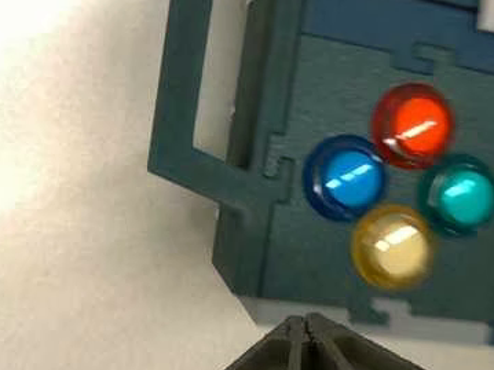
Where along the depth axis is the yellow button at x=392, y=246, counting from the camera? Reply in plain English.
In camera coordinates, the yellow button at x=392, y=246 has a depth of 23.9 centimeters.
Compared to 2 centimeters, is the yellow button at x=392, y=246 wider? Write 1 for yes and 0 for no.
1
